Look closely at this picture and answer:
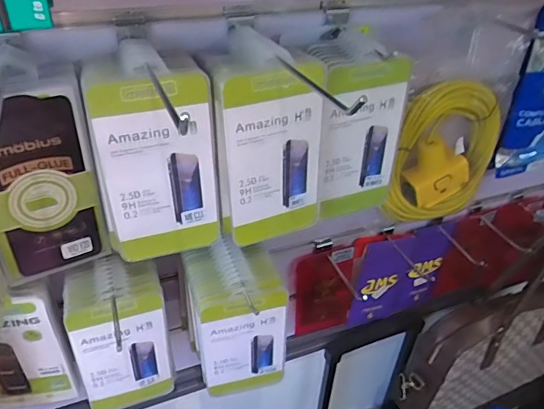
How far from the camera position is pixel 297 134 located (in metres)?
0.390

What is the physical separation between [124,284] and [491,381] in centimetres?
71.4

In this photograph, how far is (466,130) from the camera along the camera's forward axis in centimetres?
55.9

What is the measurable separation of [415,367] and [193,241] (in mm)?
528

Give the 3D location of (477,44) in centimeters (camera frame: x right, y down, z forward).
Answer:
(21.4, -16.7, 48.0)

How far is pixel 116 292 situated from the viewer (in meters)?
0.427

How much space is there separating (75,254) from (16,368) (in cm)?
16.0

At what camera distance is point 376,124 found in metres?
0.433

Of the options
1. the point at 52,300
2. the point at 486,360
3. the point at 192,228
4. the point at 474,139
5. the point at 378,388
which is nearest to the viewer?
the point at 192,228

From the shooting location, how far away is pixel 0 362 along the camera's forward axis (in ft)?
1.530

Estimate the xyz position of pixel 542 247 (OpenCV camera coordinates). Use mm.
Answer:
(427, 68, 725)

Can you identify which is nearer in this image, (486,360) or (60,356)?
(60,356)

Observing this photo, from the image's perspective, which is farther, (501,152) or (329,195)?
(501,152)

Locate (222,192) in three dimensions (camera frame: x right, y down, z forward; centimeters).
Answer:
(-4.4, -1.1, 41.1)

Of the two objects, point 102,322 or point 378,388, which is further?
point 378,388

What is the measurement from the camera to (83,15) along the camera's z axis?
14.07 inches

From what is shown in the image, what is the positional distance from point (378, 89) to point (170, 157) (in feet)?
0.628

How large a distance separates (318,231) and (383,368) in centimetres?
54.8

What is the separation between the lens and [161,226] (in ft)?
1.320

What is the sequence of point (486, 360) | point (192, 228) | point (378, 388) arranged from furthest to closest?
point (378, 388) > point (486, 360) > point (192, 228)

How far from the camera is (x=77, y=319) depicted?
425 millimetres

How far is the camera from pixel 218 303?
43.8cm

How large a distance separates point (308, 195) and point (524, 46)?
298 millimetres
